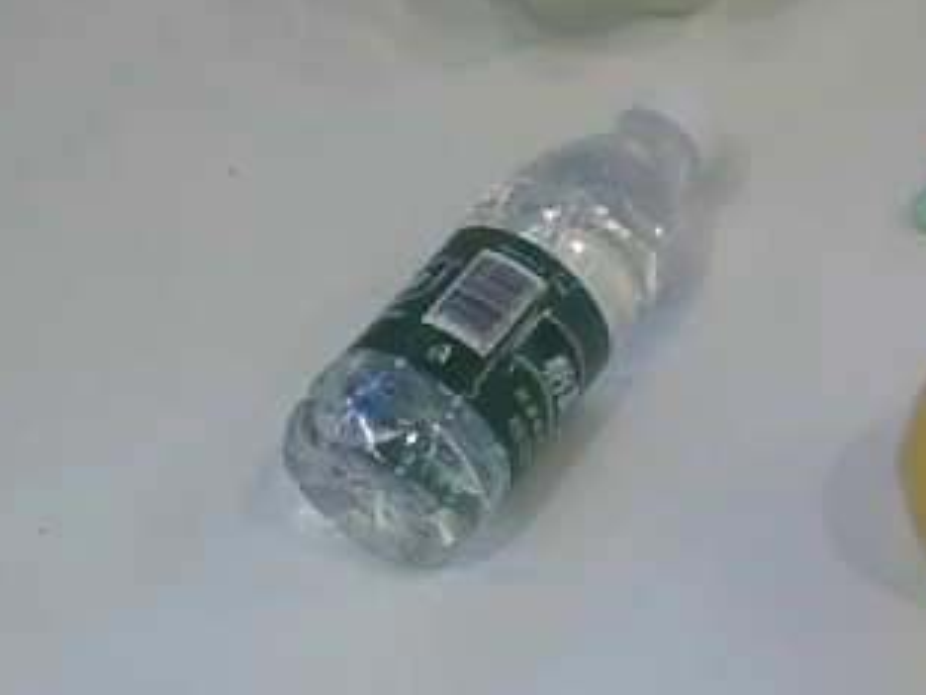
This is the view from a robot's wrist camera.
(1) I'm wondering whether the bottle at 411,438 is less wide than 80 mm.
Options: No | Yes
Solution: Yes
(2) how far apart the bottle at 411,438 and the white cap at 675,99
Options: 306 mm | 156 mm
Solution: 156 mm
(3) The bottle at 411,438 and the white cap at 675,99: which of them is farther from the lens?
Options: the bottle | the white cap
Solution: the white cap
